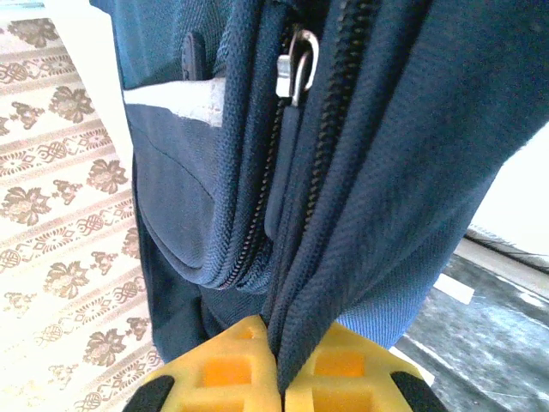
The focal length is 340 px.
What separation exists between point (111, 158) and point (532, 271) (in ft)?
2.161

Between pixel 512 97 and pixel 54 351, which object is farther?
pixel 54 351

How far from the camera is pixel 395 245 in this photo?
0.200 feet

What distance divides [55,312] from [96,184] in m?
0.232

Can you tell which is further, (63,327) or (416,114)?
(63,327)

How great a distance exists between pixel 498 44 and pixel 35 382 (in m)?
0.720

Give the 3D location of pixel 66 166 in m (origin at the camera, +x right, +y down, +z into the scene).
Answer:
(-0.375, -0.069, 0.590)

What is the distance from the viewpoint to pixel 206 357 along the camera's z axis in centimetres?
6.9

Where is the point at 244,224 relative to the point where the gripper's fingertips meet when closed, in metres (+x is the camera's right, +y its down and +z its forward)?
(-0.011, -0.030, 0.009)

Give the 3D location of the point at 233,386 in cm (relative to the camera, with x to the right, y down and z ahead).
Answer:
(-0.8, 3.2, 6.0)

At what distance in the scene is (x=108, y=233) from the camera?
620mm

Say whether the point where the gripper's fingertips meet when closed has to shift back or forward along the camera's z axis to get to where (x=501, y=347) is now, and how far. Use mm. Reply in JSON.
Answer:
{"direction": "forward", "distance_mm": 72}

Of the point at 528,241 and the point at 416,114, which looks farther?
the point at 528,241

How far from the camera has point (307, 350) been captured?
0.062m

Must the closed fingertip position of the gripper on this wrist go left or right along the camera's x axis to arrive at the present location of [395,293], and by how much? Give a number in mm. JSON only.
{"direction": "right", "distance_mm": 33}

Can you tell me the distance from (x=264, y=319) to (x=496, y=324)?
0.140 metres

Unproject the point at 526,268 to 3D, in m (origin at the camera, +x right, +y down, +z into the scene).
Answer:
(0.111, 0.028, 0.148)

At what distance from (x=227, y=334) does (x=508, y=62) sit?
0.076 meters

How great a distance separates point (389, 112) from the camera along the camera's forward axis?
2.21 inches

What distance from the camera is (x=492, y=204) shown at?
14.8cm

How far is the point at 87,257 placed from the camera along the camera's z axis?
597 millimetres

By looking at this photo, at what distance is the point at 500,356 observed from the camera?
0.550 feet

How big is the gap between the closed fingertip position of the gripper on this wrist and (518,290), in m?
0.123

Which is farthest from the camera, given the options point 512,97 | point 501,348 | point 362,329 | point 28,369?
point 28,369

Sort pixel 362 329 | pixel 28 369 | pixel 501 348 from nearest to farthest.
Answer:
pixel 362 329 → pixel 501 348 → pixel 28 369

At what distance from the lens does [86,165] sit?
0.608 metres
